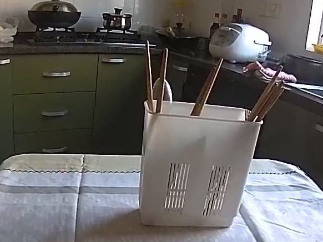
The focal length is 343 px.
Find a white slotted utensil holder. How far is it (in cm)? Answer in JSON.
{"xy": [195, 171], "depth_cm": 42.4}
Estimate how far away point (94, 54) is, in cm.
176.5
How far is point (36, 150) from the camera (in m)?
1.86
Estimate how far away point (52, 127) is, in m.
1.85
